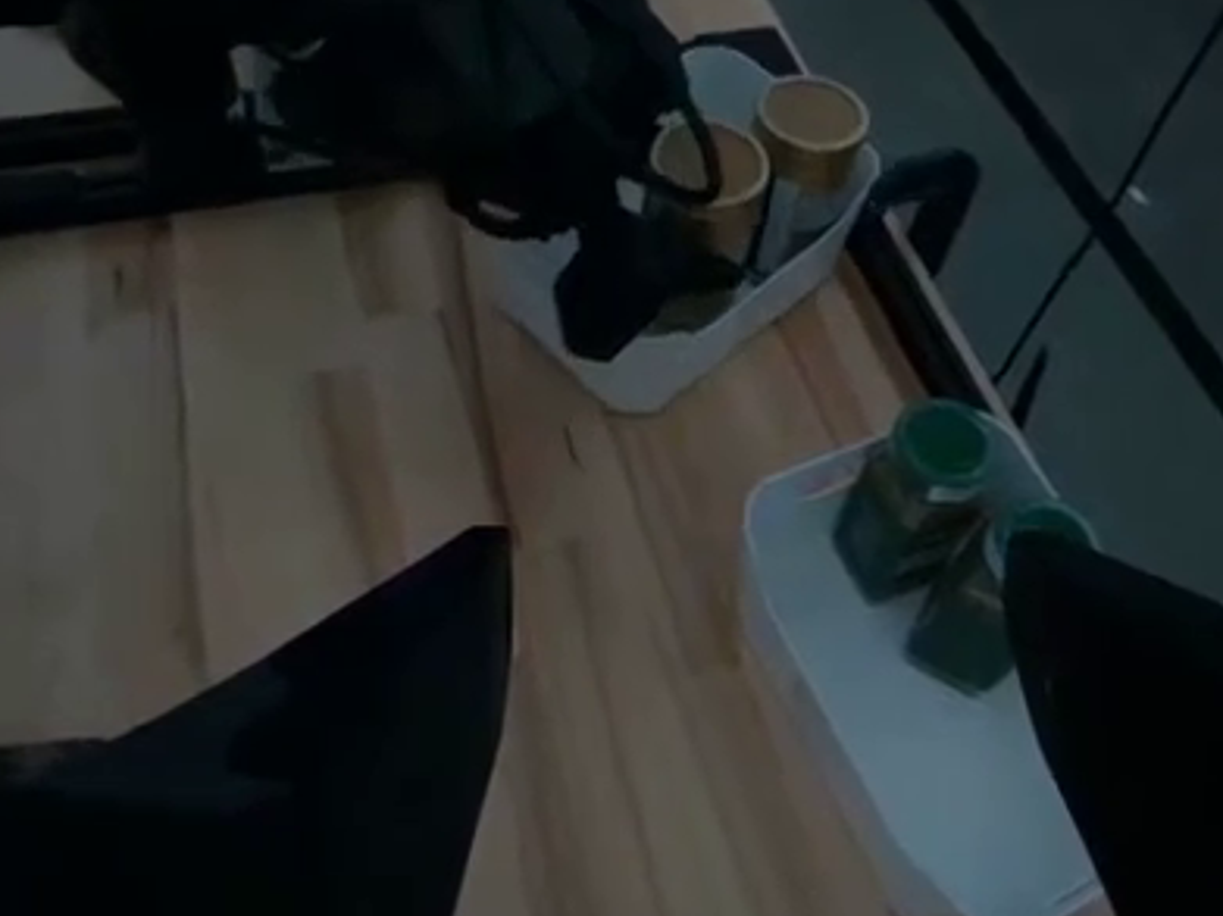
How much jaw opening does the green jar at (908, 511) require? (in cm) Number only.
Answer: 5.0
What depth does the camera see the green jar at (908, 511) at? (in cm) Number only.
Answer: 43.1
